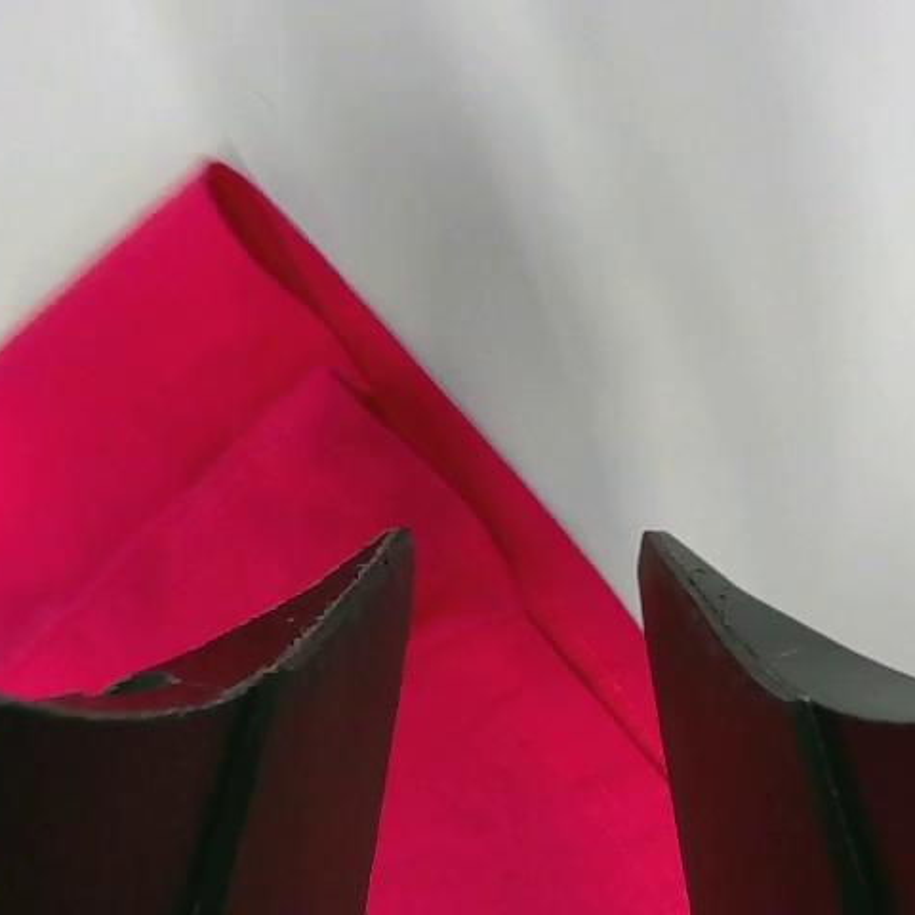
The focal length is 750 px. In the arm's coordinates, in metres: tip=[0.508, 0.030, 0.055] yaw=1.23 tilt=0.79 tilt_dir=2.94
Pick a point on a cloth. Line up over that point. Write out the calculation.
Cloth: at (206, 424)
Spot straight below the gripper: (539, 526)
Error right in the image ≈ -0.076 m
Error up in the image ≈ 0.024 m
Image right, in the arm's axes = (cos(yaw), sin(yaw)) = (cos(1.23), sin(1.23)) = (0.334, 0.942)
Image up, in the arm's axes = (-sin(yaw), cos(yaw)) = (-0.942, 0.334)
Move = error right × image right + error up × image up = -0.076 × (0.334, 0.942) + 0.024 × (-0.942, 0.334) = (-0.048, -0.064) m
Goal = tip + move = (0.508, 0.030) + (-0.048, -0.064) = (0.460, -0.034) m
Length of the move = √((-0.048)² + (-0.064)²) = 0.080 m
Lined up already (within 0.02 m)? 0.080 ≥ 0.02, so no
